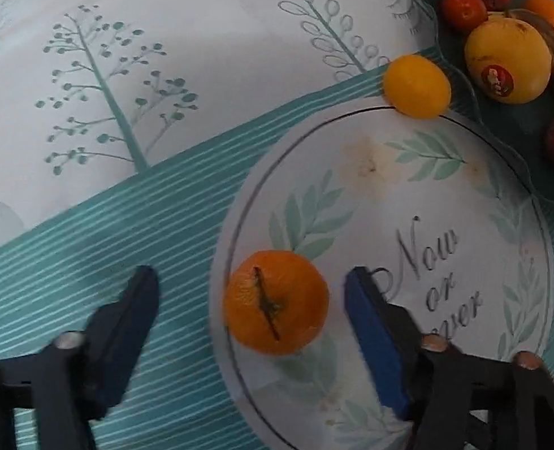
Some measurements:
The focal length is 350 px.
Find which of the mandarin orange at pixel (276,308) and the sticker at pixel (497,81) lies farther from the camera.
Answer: the sticker
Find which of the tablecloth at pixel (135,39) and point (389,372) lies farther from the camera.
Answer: the tablecloth at pixel (135,39)
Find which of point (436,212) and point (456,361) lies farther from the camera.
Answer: point (436,212)
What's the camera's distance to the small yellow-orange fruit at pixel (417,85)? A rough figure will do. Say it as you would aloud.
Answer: fifteen centimetres
